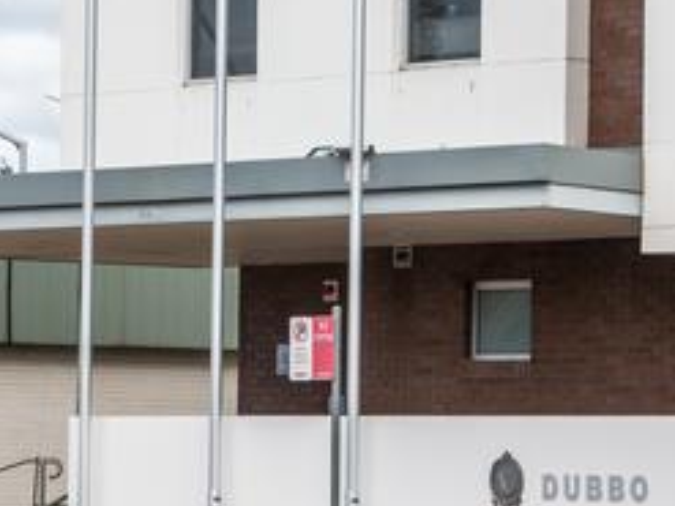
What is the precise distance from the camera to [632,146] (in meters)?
27.5

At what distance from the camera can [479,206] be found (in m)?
26.0

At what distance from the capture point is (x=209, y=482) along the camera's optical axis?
2839 centimetres

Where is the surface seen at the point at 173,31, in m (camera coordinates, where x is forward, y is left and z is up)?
(29.96, 1.40, 1.89)

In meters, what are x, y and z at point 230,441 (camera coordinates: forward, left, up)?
(28.50, 0.86, -1.53)

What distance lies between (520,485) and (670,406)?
7.21 ft

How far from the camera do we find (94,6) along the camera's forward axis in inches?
1140

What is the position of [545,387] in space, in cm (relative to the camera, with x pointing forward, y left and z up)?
(2925, -173, -111)

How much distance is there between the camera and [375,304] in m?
30.6

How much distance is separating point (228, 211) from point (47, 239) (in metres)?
3.14

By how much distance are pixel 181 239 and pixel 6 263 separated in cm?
1137

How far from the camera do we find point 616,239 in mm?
28642

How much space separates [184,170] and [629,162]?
3656mm

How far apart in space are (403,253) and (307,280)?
1.55m

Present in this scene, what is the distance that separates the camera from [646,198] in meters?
27.0

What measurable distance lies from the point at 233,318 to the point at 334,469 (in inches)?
824

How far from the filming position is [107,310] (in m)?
42.6

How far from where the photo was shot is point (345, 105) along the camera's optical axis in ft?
94.0
